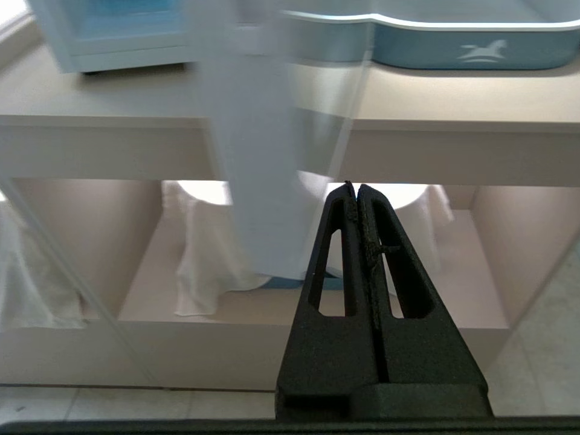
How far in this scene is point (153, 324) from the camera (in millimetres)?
847

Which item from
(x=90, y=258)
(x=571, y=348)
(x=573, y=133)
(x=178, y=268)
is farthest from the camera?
(x=571, y=348)

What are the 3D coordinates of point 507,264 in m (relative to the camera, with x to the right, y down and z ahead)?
(0.453, 0.099, 0.785)

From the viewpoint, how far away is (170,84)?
0.502m

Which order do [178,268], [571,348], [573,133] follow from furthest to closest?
[571,348] > [178,268] > [573,133]

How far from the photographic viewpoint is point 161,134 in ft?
1.562

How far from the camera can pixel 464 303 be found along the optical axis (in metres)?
0.819

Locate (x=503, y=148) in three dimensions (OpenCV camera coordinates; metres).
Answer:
(0.255, -0.082, 0.451)

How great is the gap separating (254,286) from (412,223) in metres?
0.355

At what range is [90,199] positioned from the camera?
757 millimetres

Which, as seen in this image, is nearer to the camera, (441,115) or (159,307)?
(441,115)

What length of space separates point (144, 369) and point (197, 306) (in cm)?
31.2

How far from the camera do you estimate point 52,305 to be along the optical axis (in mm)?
844

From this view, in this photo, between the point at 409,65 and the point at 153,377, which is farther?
the point at 153,377

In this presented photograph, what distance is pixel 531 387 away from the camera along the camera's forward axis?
3.509 feet

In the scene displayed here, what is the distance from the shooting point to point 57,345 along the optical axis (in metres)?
0.953

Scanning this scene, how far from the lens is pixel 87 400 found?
3.717 ft

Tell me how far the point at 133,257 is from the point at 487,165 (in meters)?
0.751

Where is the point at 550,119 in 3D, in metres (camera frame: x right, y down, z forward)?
(0.295, -0.111, 0.423)

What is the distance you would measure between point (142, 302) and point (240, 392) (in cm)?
42.4

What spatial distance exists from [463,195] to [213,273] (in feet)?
2.110

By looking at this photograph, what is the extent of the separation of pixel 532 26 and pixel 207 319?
74.9 cm

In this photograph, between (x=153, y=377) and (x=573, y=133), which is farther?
(x=153, y=377)
